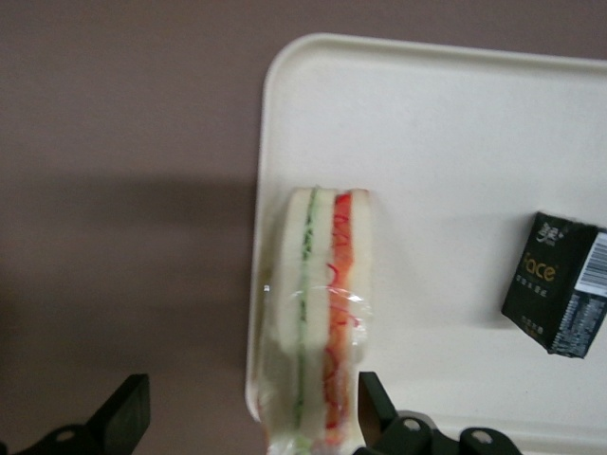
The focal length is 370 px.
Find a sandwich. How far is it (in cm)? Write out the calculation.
Location: (317, 312)
Edge pixels: (264, 319), (370, 325)
Apparent size = √((370 - 264)² + (325 - 319)²) = 106 px
True size ≈ 5.0 cm
Distance from the camera = focal length × true size / apparent size = 370 × 5.0 / 106 = 17.5 cm
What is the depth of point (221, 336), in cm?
26.1
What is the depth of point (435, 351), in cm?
26.0
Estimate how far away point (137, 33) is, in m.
0.221
